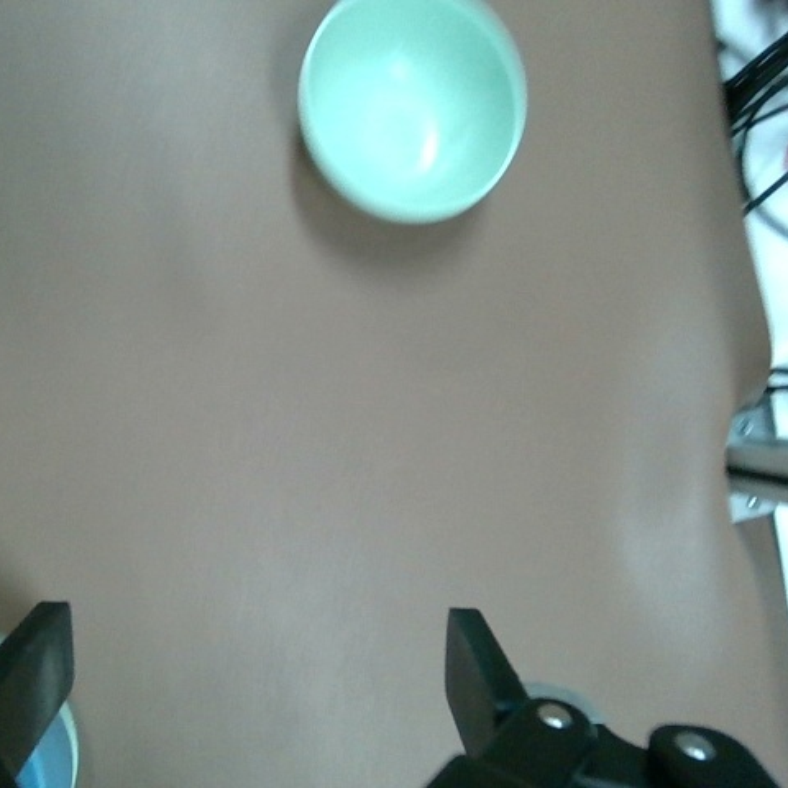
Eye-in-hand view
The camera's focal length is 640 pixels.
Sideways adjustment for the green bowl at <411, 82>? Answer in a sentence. Seen from the wrist camera, the green bowl at <411, 82> is offset from the fingertips by 8.0 cm right.
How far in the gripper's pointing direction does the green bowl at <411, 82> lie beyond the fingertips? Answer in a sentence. Along the tool axis, the green bowl at <411, 82> sits beyond the tool tip by 26.0 cm.
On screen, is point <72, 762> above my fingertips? No.
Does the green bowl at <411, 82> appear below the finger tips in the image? No.
